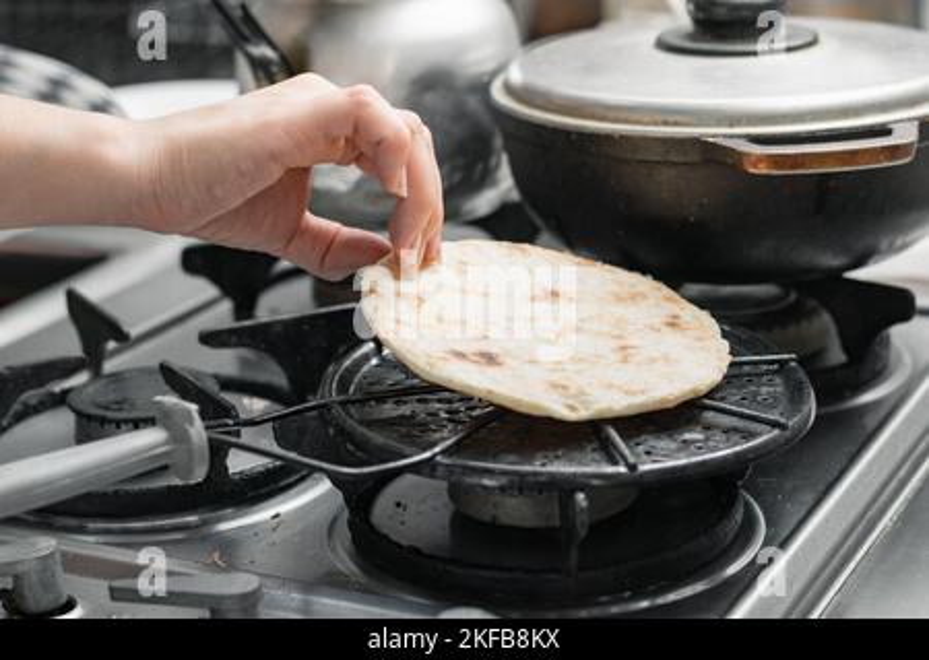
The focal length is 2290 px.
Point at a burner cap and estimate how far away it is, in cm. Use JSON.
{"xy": [122, 401], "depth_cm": 102.4}
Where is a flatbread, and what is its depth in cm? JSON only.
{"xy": [546, 333], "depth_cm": 95.4}
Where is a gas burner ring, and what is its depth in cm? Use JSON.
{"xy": [525, 572], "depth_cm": 88.0}
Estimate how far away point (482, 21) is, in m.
1.219
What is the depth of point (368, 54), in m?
1.174
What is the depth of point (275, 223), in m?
1.024
